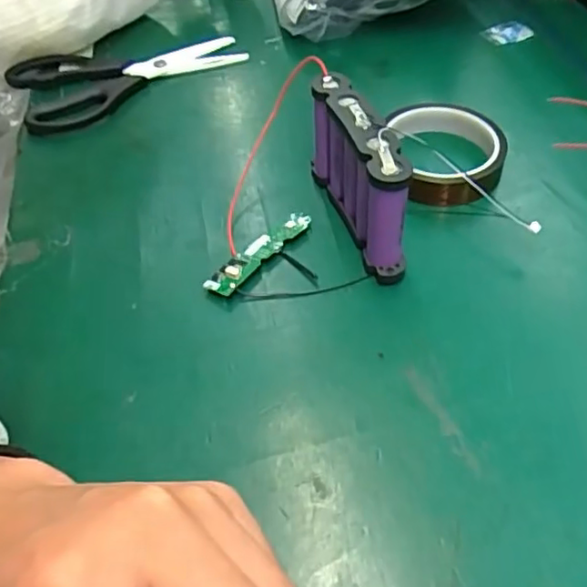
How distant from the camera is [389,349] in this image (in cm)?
33.8

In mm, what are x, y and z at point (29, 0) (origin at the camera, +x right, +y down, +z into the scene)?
(-215, -243, 517)

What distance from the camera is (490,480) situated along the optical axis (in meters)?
0.287

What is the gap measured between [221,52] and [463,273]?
0.324 m

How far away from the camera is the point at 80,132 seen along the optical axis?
48.7 cm

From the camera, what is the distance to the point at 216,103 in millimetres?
517

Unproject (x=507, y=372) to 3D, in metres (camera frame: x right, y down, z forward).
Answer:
(0.117, 0.043, 0.326)

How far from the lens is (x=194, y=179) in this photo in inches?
17.61

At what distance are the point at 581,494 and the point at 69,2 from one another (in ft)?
1.781

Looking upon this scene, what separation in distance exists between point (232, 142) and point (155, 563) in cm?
36.9

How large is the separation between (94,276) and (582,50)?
45.3cm

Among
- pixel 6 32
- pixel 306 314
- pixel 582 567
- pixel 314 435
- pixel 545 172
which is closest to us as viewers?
pixel 582 567

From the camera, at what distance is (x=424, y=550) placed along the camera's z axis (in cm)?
27.2

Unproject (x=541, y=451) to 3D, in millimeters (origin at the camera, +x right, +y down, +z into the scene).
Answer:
(122, 77, 293)

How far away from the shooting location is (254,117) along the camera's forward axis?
0.492 metres

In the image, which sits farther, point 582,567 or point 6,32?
point 6,32

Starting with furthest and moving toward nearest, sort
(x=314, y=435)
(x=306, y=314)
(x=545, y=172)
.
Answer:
(x=545, y=172) → (x=306, y=314) → (x=314, y=435)

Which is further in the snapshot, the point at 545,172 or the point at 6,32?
the point at 6,32

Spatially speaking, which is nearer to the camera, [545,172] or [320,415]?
[320,415]

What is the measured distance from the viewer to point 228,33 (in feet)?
1.897

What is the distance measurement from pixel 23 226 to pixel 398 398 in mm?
275

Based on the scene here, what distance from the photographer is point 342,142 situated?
36.1 cm

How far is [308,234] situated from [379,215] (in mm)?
72
